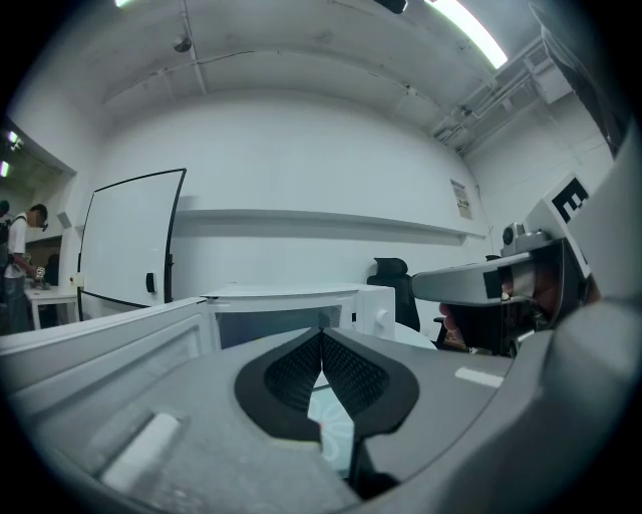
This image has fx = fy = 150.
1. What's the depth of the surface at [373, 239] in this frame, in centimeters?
128.9
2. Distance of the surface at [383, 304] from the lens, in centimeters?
34.7
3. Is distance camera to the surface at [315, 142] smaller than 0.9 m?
nope
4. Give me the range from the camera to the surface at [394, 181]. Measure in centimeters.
127.5
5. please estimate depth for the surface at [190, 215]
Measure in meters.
0.895
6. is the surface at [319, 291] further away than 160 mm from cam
yep
